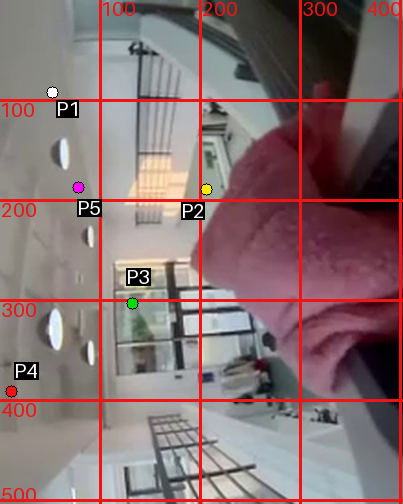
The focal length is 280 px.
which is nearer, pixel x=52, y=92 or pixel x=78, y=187 Pixel x=52, y=92
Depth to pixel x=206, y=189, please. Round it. About 10.1 metres
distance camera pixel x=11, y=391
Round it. About 3.6 metres
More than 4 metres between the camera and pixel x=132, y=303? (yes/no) Yes
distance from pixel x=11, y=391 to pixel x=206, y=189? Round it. About 8.6 metres
